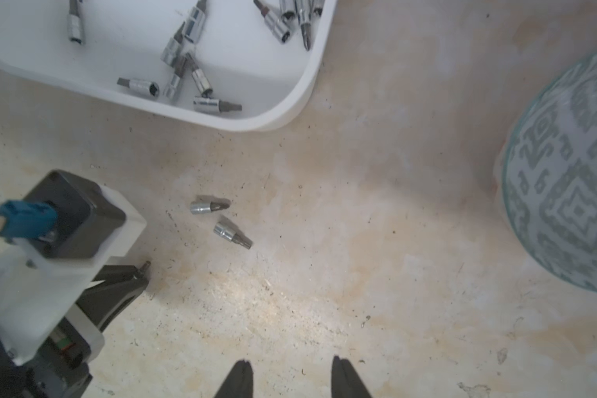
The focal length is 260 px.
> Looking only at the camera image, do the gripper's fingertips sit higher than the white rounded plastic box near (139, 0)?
No.
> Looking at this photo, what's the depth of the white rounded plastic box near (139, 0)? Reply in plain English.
It's roughly 8.7 inches from the lens.
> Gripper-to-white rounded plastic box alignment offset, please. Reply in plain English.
5.2 inches left and 5.4 inches up, roughly.
